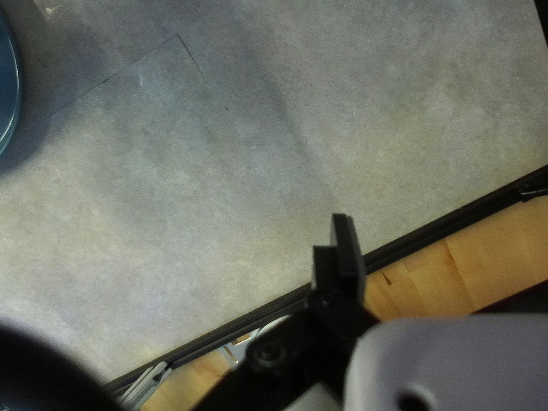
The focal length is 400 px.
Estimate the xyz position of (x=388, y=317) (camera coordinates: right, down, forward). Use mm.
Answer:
(147, 144, 513)

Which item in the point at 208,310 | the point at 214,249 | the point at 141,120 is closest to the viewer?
the point at 141,120

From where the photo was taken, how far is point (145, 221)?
0.444 m

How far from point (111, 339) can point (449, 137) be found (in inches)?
18.10

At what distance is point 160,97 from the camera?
393mm

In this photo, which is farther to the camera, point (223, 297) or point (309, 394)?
point (223, 297)

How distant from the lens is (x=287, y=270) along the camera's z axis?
1.548 feet

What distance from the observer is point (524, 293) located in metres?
0.492

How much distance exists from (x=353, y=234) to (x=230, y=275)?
1.181ft

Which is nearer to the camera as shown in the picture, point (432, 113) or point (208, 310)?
point (432, 113)

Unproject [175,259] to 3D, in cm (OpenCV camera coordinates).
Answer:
(-11.2, 6.2, 46.4)

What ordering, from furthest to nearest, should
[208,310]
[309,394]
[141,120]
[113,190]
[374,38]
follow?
[208,310]
[113,190]
[141,120]
[374,38]
[309,394]

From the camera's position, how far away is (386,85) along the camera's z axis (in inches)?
15.46

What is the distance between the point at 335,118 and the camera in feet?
1.327

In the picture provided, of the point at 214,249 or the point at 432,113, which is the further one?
the point at 214,249

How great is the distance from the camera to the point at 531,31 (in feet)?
1.234

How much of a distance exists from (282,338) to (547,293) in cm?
50.7

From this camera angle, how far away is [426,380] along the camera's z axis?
0.217 ft

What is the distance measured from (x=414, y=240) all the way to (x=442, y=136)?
0.390ft

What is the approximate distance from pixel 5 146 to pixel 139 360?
29.7 centimetres

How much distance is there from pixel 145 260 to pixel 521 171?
16.83 inches

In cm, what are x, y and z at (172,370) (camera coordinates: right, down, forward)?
(-12.7, 20.8, 51.3)

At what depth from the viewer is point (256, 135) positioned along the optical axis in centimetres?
40.9
